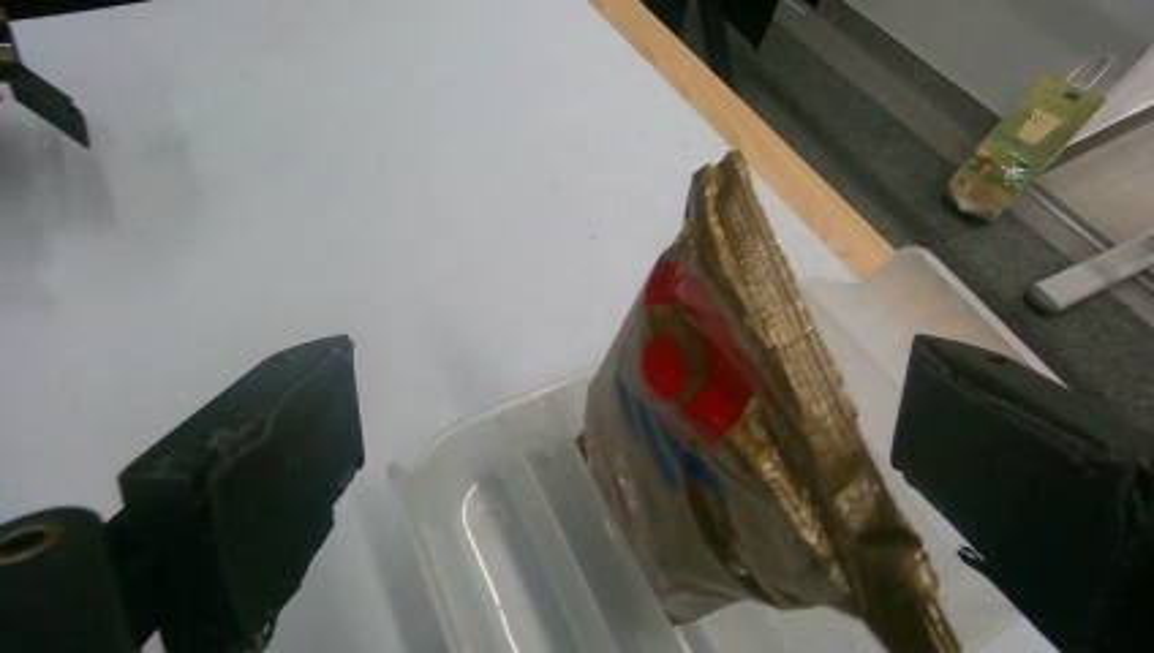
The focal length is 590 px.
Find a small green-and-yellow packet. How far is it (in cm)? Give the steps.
Pixel: (1021, 142)
Edges: (1011, 112), (1058, 157)
Size in pixels = sqrt((1058 - 1011)^2 + (157 - 112)^2) = 65 px
Real size: about 13.8 cm
Depth = focal length * real size / size in pixels = 590 * 13.8 / 65 = 125.3 cm
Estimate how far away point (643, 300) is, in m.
0.150
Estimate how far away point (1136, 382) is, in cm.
117.7
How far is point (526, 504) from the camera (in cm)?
26.9
